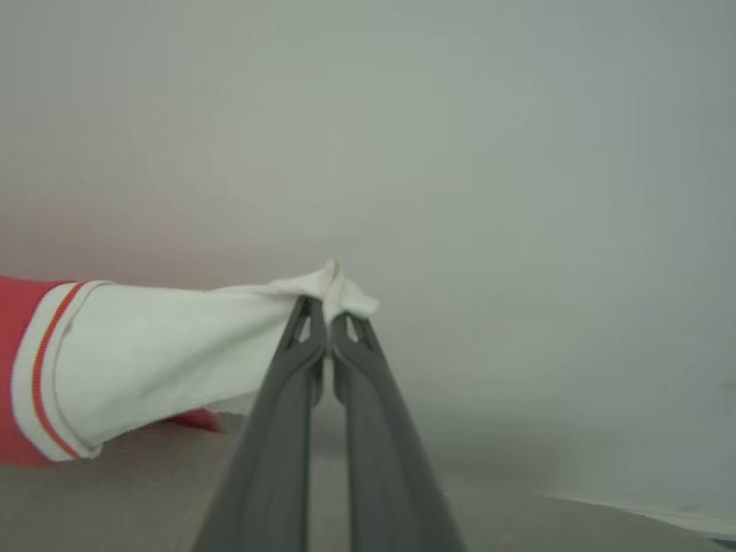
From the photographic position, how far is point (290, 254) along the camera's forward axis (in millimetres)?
295

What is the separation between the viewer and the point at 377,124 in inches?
9.25

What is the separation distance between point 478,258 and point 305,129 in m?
0.158

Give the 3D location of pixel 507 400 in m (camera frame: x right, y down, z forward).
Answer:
(0.141, 0.127, 0.399)

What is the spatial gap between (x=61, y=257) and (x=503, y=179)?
0.367m

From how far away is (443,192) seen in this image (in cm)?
26.2

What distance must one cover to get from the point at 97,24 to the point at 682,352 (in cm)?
50.9

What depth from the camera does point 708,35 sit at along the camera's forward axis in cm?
20.7

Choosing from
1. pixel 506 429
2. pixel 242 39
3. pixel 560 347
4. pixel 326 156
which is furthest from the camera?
pixel 506 429

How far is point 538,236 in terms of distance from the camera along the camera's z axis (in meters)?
0.283

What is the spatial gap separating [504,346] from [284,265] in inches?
8.20

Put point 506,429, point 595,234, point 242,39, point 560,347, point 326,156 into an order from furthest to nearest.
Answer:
point 506,429
point 560,347
point 595,234
point 326,156
point 242,39

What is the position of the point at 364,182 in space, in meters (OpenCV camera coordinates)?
(-0.003, -0.065, 0.258)

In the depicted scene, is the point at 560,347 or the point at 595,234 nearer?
the point at 595,234

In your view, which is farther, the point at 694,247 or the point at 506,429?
the point at 506,429

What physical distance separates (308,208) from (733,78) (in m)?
0.261

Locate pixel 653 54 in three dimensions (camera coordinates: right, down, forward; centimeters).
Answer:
(15.5, -12.1, 21.3)

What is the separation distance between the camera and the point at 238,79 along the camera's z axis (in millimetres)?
218

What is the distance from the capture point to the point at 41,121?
0.230 m

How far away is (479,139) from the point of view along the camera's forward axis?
0.241 m

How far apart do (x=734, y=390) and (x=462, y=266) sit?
1.036 ft

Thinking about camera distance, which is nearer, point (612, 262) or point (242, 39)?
point (242, 39)

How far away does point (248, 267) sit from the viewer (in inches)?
11.90
